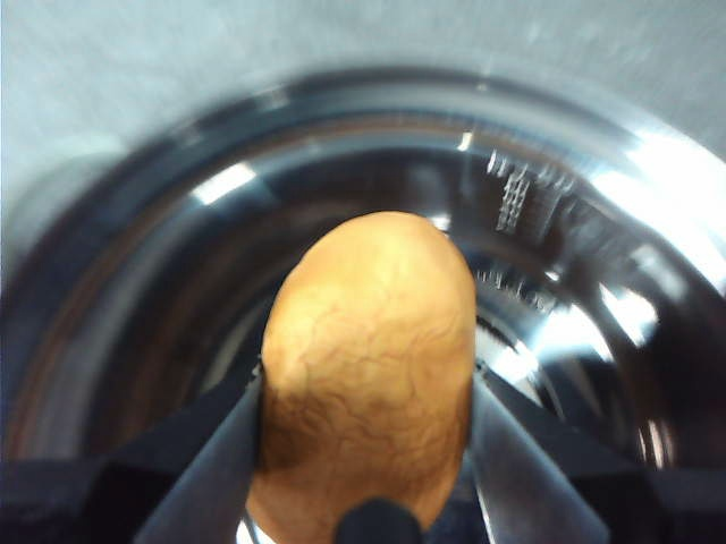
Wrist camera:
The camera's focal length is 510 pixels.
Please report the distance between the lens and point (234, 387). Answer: I'd estimate 10.9 cm.
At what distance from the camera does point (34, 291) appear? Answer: Looks like 15.7 cm.
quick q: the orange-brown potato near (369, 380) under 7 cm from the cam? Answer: No.
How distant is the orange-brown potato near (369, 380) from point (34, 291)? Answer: Close to 11.8 cm.
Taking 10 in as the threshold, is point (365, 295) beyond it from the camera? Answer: No.
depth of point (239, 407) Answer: Close to 10.3 cm.
